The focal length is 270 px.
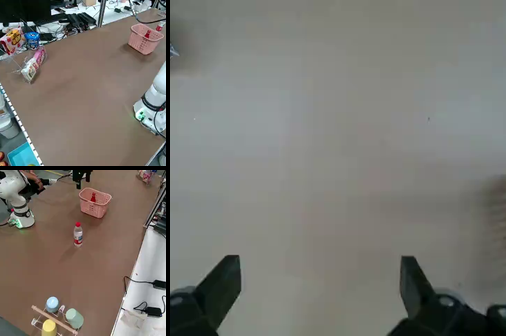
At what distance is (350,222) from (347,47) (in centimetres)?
37.7

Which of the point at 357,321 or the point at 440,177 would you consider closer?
the point at 440,177

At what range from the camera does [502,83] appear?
0.579 metres

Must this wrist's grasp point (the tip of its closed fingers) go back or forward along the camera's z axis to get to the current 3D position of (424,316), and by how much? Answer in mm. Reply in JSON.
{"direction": "back", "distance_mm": 68}

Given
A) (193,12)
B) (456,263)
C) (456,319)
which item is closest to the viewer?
(456,319)

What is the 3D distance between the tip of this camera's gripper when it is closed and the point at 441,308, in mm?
78

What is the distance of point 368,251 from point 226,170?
0.369m

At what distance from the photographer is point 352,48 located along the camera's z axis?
22.49 inches

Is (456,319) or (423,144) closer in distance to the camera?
(456,319)

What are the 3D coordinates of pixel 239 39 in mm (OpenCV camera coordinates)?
(-207, -270, 569)

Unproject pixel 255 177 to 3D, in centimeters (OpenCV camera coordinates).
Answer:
(-18.3, 2.1, 60.2)

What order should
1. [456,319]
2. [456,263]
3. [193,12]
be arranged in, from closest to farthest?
1. [456,319]
2. [193,12]
3. [456,263]

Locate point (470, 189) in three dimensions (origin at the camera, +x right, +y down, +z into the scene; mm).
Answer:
(296, 48, 605)

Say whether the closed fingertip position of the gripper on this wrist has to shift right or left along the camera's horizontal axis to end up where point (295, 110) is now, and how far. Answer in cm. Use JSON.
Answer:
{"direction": "left", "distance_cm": 8.2}

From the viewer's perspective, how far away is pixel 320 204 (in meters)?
0.609

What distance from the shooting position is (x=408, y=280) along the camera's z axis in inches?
4.66

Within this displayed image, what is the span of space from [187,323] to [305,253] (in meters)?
0.564

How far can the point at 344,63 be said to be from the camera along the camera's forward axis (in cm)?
57.4

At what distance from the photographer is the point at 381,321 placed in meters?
0.642

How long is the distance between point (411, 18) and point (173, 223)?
2.257 feet

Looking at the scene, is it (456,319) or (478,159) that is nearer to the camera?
(456,319)

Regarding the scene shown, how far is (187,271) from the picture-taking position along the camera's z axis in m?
0.627

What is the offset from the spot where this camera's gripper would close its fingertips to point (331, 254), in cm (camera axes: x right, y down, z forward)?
(-0.6, 14.8, 46.7)

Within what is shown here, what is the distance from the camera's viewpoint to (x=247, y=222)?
2.013 ft

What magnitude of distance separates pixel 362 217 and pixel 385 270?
136 millimetres

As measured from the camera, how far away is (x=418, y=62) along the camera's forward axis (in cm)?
57.4

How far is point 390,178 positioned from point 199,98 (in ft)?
1.473
